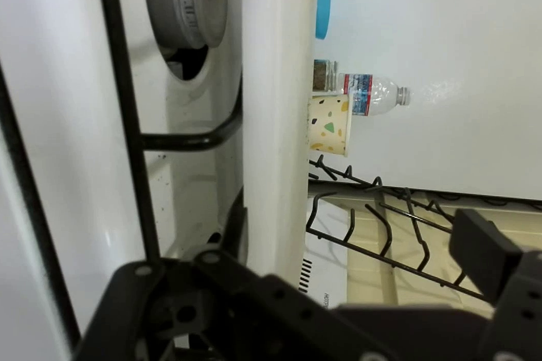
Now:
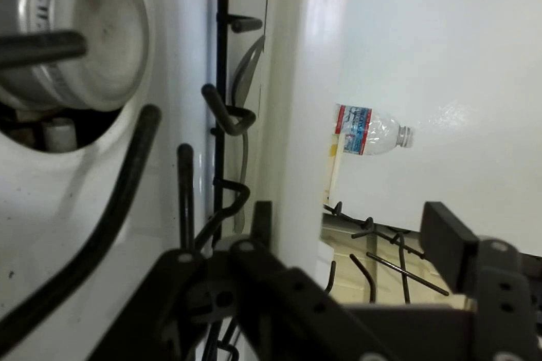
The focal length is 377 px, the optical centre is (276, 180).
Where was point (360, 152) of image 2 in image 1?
[366, 113]
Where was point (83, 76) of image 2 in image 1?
[204, 20]
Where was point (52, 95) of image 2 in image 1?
[184, 35]
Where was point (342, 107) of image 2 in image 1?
[346, 75]
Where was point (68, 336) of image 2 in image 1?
[187, 216]
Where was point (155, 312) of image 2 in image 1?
on the gripper
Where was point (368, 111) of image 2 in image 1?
[370, 76]
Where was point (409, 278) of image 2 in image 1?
[418, 222]
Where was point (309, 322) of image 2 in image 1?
on the gripper
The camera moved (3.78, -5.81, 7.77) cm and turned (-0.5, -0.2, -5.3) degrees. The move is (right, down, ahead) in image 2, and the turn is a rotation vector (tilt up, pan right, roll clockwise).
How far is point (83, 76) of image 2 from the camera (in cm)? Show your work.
Same point in image 1: (204, 20)
Lens distortion: small
Without the rotation = (204, 20) rotated by (0.5, 0.2, 5.3) degrees = (220, 10)
Shift in x = 220 − 83 = 137 px
Pixels from centre = 220 − 276 = -56 px
Depth = (focal length × move right − pixels from centre × move ahead) / shift = (377 × 3.78 − (-56) × 7.77) / 137 = (1425.06 − (-435.12)) / 137 = 1860.18 / 137 = 13.6 cm
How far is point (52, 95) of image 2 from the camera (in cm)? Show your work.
Same point in image 1: (184, 35)
Lens distortion: small
Without the rotation = (184, 35) rotated by (0.5, 0.2, 5.3) degrees = (199, 23)
Shift in x = 199 − 52 = 147 px
Pixels from centre = 199 − 276 = -77 px
Depth = (focal length × move right − pixels from centre × move ahead) / shift = (377 × 3.78 − (-77) × 7.77) / 147 = (1425.06 − (-598.29)) / 147 = 2023.35 / 147 = 13.8 cm
